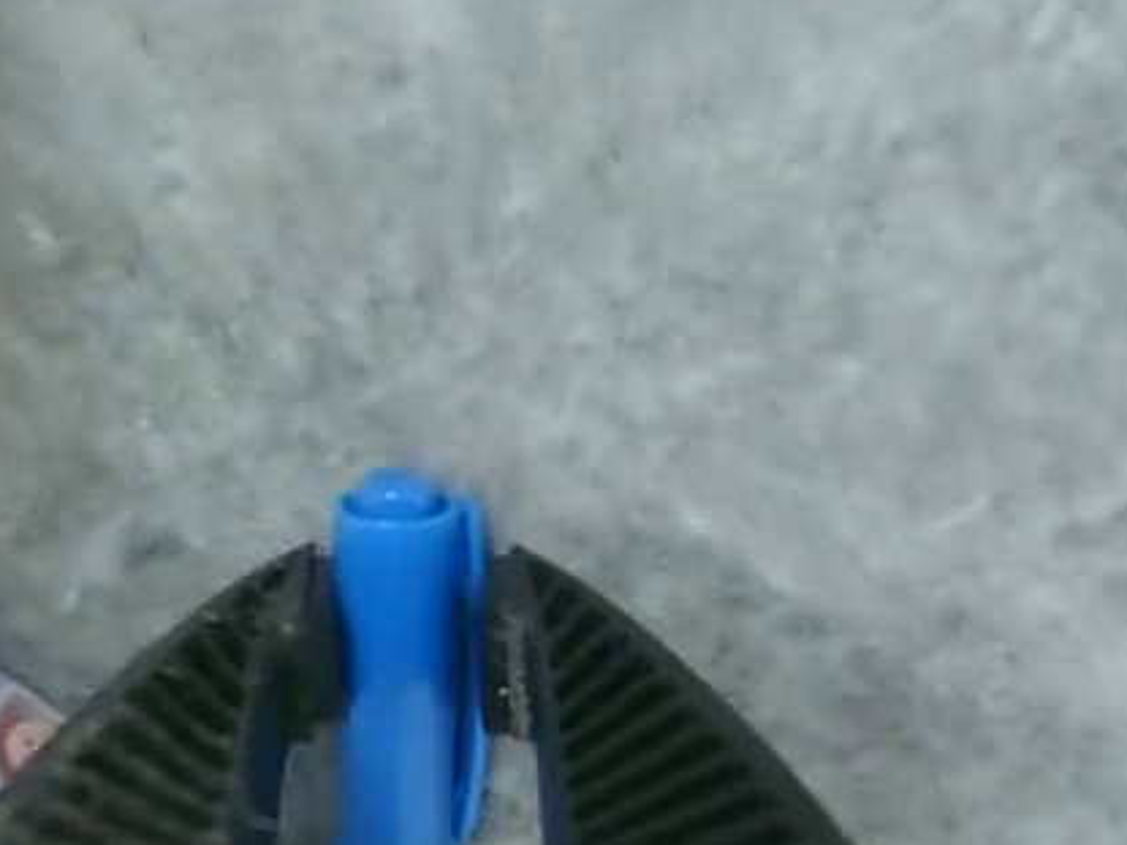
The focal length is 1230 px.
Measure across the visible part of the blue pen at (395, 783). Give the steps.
True span ≈ 1.5 cm
Edges: (338, 784), (484, 782)
Span in the image = √((484 - 338)² + (784 - 782)²) = 146 px
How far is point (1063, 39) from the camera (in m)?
0.107
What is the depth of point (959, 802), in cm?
12.6
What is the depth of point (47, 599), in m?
0.125
